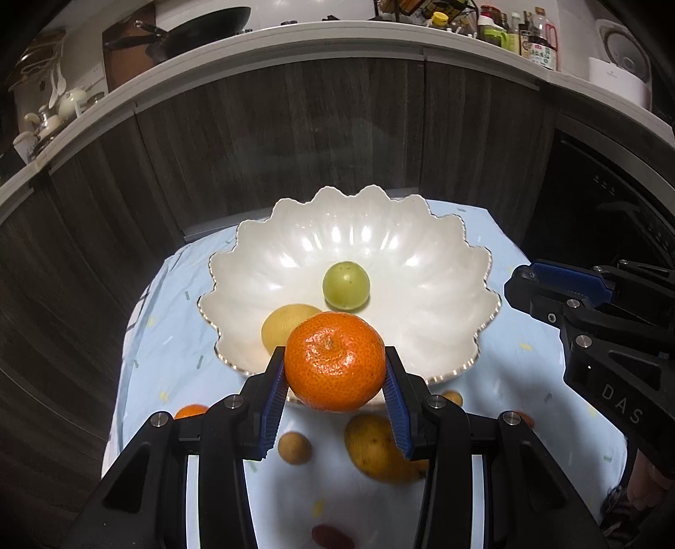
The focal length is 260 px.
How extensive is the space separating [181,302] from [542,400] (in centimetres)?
43.0

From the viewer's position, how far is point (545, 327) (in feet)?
0.72

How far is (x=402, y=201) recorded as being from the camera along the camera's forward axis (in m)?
0.31

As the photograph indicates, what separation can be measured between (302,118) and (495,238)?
0.40 meters

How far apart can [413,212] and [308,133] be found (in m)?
0.29

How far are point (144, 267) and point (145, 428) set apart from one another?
0.72 meters

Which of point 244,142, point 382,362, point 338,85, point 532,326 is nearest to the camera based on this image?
point 382,362

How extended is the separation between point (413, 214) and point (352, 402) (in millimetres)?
271

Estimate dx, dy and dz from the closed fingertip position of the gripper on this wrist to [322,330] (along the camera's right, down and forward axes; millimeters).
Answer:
(-4, -18, -29)

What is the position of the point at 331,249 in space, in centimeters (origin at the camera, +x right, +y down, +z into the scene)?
(-0.3, -4.8, 33.2)

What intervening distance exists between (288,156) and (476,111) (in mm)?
436

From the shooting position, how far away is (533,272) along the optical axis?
0.12 metres

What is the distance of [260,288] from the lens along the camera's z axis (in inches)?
11.34

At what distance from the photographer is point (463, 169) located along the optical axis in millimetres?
533

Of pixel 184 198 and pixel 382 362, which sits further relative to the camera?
pixel 184 198

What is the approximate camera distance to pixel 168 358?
0.24m

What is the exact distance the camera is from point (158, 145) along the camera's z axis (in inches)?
14.95

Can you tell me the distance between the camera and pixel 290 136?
44.0 centimetres

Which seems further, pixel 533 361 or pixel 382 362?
pixel 533 361

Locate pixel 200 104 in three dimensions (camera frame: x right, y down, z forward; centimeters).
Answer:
(-25.2, -34.3, 34.8)

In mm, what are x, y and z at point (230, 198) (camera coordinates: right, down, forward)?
(-227, -193, 511)

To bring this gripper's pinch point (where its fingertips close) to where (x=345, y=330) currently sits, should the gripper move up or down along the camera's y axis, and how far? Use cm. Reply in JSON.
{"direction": "up", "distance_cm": 1.8}

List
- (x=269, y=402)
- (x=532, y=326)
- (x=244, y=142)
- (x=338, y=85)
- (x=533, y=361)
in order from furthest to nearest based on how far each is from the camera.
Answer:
(x=244, y=142) → (x=338, y=85) → (x=532, y=326) → (x=533, y=361) → (x=269, y=402)

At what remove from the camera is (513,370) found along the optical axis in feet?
0.66

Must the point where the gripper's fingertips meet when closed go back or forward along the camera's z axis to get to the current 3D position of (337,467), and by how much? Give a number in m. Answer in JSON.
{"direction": "forward", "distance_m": 0.037}

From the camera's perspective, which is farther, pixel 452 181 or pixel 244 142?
pixel 452 181

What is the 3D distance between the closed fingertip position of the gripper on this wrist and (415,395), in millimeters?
60
